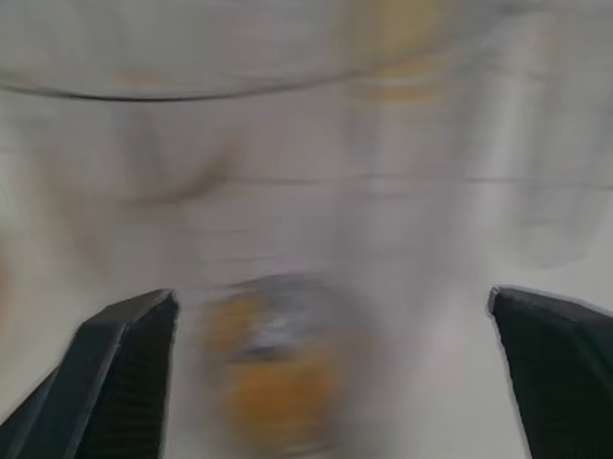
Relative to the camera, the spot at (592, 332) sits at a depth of 7.6 cm.
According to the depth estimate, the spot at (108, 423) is 6.4 cm from the camera.
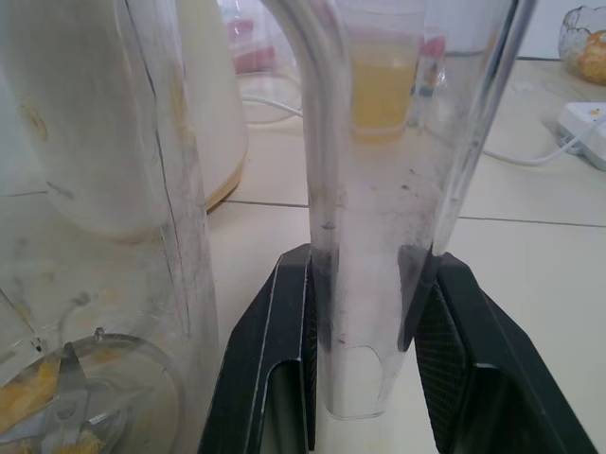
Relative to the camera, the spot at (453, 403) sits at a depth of 6.4 cm.
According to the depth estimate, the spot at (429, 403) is 7.5 cm from the camera.
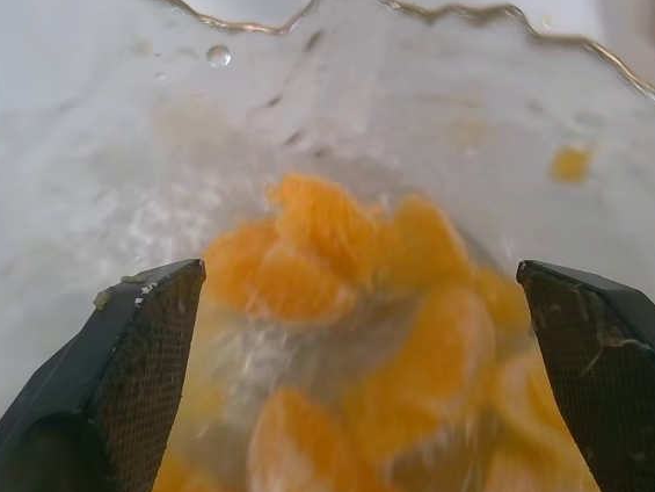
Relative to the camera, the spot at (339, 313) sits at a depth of 12.4 cm.
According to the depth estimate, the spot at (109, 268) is 13.0 cm from the camera.
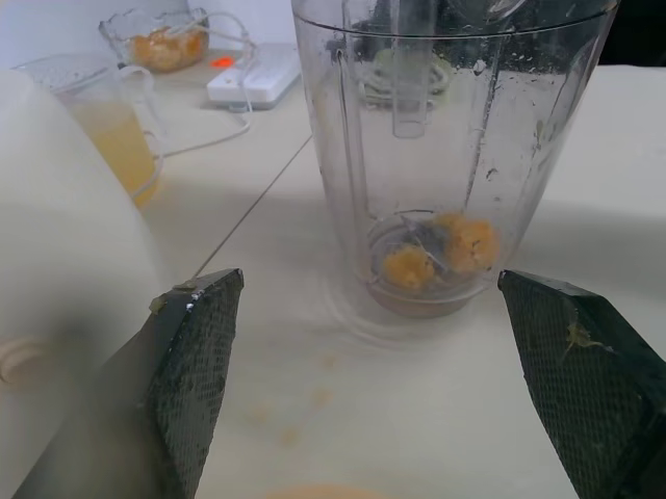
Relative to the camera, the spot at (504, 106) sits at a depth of 14.0 cm.
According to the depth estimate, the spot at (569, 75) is 13.7 cm from the camera.
